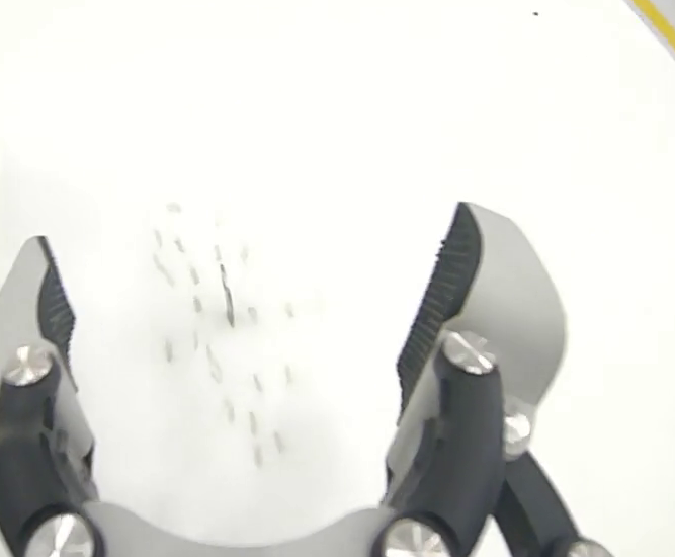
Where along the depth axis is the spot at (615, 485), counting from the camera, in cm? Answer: 24.2
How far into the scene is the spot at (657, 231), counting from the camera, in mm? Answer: 310
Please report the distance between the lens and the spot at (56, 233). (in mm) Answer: 200
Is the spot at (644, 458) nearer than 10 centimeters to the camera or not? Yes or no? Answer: No
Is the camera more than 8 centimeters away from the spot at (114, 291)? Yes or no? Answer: Yes
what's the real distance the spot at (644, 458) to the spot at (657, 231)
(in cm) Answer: 12.9
